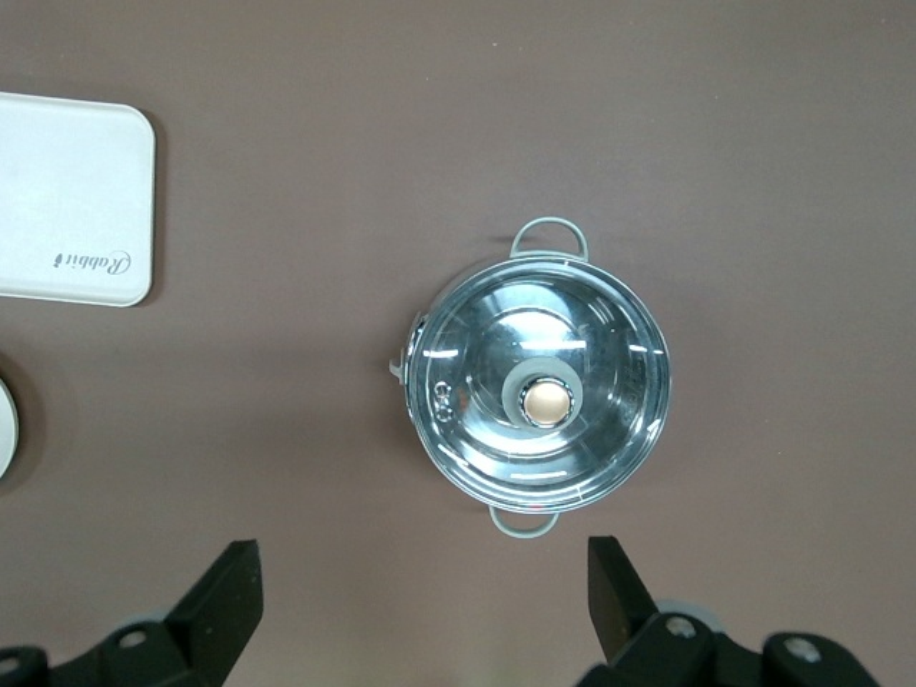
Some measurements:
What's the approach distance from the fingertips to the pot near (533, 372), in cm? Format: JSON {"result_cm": 31.8}
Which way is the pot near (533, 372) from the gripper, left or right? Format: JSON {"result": "right"}
